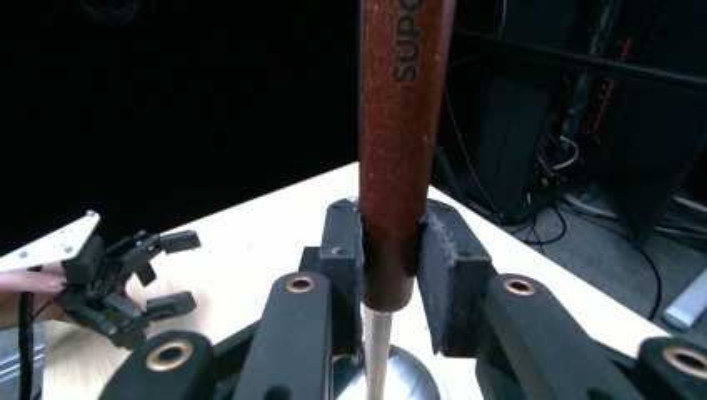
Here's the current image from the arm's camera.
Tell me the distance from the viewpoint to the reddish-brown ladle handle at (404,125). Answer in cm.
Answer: 7.6 centimetres
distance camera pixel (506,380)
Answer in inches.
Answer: 2.7 inches
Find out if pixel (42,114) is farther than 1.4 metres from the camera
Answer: no
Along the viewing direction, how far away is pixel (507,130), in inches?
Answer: 54.7 inches
